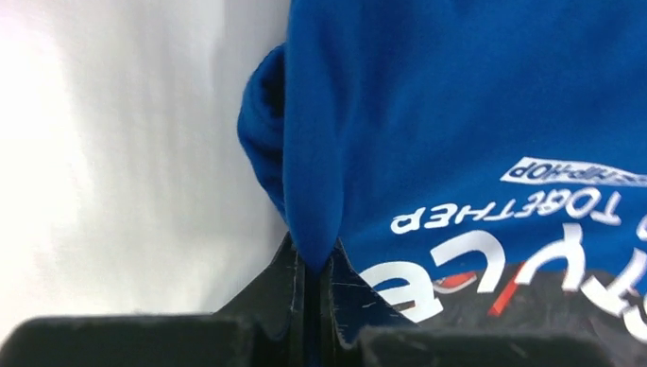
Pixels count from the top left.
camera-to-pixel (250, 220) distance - 5.7 inches
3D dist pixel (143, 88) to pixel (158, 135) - 0.6 inches
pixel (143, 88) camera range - 4.6 inches
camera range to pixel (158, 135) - 4.8 inches
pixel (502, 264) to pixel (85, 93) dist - 6.2 inches
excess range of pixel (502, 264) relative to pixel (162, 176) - 1.4 inches
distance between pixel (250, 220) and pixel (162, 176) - 1.3 inches
